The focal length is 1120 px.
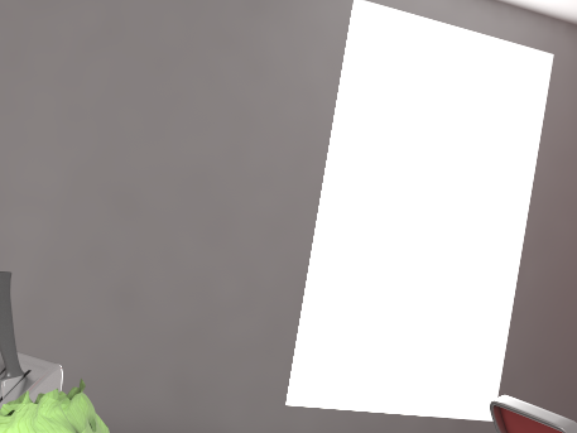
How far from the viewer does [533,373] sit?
20.7 ft

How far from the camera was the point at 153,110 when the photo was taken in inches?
209

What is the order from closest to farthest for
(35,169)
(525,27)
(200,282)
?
1. (35,169)
2. (200,282)
3. (525,27)

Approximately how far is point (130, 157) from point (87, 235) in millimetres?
411

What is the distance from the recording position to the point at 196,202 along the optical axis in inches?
213

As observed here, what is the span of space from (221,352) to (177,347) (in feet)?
0.75

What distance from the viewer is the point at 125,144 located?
5.26m

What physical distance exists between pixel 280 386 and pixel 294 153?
3.86ft

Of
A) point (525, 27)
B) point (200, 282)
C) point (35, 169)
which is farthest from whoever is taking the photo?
point (525, 27)

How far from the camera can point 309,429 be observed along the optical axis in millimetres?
5748

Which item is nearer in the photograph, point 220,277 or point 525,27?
point 220,277

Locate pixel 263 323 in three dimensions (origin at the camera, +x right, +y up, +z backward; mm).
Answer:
(-123, -534, -5602)

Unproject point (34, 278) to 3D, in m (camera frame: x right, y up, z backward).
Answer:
(-1.13, -0.28, -5.13)

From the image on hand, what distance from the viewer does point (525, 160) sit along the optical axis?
20.8ft

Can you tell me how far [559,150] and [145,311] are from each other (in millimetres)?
2550

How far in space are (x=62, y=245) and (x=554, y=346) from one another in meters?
2.89

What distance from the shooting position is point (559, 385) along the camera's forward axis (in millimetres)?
6408

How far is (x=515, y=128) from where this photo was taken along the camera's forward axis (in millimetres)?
6462

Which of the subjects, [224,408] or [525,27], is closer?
[224,408]

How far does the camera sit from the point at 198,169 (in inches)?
213

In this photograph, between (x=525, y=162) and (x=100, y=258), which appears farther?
(x=525, y=162)

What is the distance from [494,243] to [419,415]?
1144 mm

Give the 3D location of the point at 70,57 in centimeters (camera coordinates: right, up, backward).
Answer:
(-98, 72, -513)
